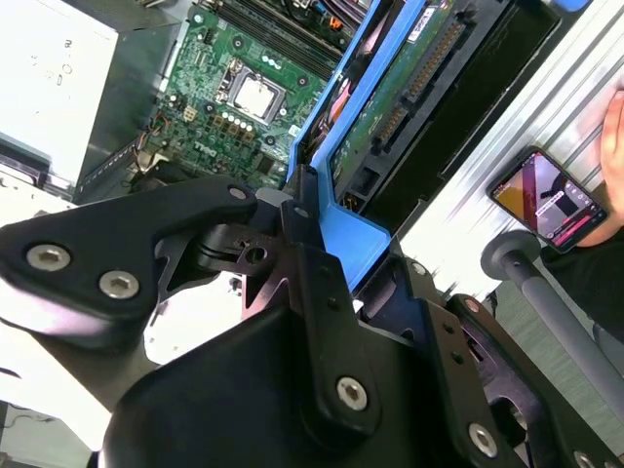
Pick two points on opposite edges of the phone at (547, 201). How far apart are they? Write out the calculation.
True span ≈ 7.9 cm
Edge pixels: (525, 225), (571, 177)
Apparent span = √((571 − 525)² + (225 − 177)²) = 66 px
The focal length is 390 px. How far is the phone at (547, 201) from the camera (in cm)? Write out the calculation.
Depth = focal length × true span ÷ apparent span = 390 × 7.9 ÷ 66 = 46.7 cm
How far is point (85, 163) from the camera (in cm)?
31.3
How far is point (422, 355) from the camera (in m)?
0.089
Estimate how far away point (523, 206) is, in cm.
48.8
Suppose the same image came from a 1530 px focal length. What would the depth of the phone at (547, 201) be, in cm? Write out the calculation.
Depth = focal length × true span ÷ apparent span = 1530 × 7.9 ÷ 66 = 183.1 cm
